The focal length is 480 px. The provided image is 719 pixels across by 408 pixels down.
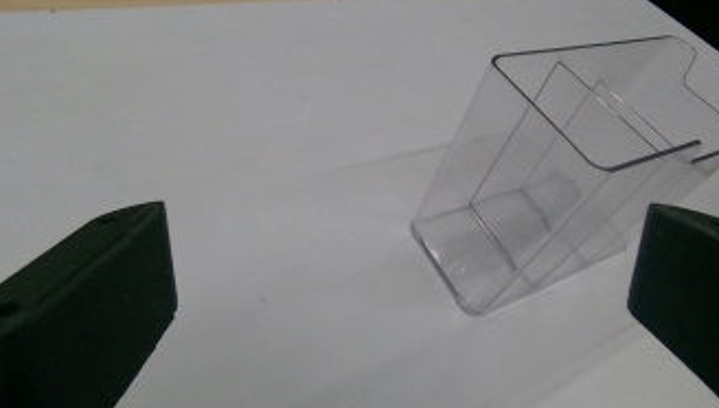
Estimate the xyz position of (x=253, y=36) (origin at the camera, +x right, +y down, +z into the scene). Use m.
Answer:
(-0.071, -0.113, 0.324)

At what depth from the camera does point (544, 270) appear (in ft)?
0.693

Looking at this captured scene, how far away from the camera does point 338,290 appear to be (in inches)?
8.45

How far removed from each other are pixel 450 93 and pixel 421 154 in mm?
73

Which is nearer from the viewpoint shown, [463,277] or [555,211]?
[555,211]

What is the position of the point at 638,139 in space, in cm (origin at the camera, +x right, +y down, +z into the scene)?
(12.9, -3.0, 21.7)

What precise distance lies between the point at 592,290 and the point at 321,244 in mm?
146

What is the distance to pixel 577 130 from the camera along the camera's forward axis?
8.90 inches

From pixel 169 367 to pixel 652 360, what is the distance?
22.2 centimetres

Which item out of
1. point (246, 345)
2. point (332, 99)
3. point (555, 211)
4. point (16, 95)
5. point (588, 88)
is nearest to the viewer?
point (555, 211)

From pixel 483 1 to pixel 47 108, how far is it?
367 mm

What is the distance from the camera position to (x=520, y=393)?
0.201 metres

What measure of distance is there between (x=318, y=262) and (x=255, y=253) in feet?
0.096

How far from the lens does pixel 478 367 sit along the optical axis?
205mm

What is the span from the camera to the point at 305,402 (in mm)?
180

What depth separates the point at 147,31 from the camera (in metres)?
0.301

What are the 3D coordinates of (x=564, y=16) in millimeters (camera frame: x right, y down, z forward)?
(202, -184, 465)

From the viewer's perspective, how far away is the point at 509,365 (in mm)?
209

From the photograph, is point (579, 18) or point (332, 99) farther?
point (579, 18)

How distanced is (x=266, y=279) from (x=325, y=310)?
1.16 inches

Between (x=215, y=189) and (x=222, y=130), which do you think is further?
(x=222, y=130)

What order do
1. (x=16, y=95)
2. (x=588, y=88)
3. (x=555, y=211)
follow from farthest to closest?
(x=16, y=95) > (x=588, y=88) > (x=555, y=211)

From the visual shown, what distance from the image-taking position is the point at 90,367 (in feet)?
0.217
